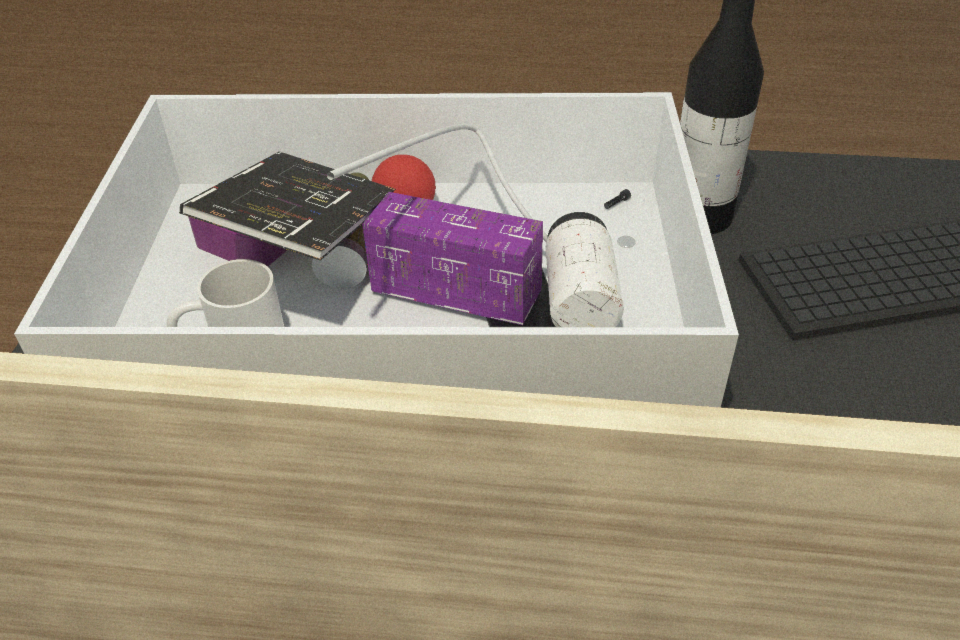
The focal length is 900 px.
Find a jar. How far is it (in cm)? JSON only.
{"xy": [582, 273], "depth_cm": 84.4}
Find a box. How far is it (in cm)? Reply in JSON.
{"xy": [455, 256], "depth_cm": 88.2}
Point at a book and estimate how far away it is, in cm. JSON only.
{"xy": [289, 204], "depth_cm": 87.5}
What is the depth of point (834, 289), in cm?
93.7
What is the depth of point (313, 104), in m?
1.042
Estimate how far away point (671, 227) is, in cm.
98.5
